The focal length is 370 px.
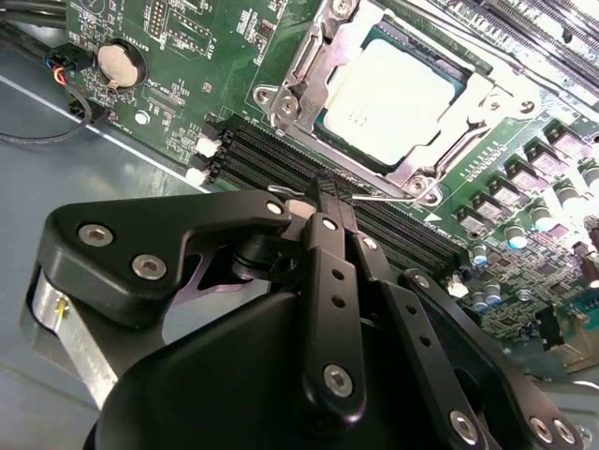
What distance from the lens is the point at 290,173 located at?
188 mm

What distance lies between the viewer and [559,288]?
197mm

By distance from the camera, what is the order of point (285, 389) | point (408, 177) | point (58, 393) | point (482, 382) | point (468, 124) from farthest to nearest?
1. point (408, 177)
2. point (468, 124)
3. point (58, 393)
4. point (482, 382)
5. point (285, 389)

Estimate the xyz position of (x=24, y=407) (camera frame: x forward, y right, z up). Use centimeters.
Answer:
(11.3, -8.4, -5.7)

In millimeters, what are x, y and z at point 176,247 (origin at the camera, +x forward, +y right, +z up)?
(79, -26, -5)

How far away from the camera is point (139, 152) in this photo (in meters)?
0.202

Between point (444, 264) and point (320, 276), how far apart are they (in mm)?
136

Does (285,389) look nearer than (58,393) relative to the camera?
Yes

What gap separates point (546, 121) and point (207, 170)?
15.2cm

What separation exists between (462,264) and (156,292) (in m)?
0.164

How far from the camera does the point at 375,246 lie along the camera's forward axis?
12.7 cm

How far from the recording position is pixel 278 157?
7.34 inches

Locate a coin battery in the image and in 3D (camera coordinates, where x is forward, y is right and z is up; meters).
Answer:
(120, 64), at (0.170, -0.082, 0.073)

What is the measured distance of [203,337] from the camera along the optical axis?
0.220ft

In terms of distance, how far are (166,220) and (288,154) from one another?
0.105m

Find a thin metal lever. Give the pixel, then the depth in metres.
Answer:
(374, 198), 0.186 metres

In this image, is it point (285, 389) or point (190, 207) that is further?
point (190, 207)

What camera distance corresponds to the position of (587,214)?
167 mm

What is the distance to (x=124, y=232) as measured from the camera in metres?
0.075

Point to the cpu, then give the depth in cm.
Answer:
(393, 94), 14.7 cm
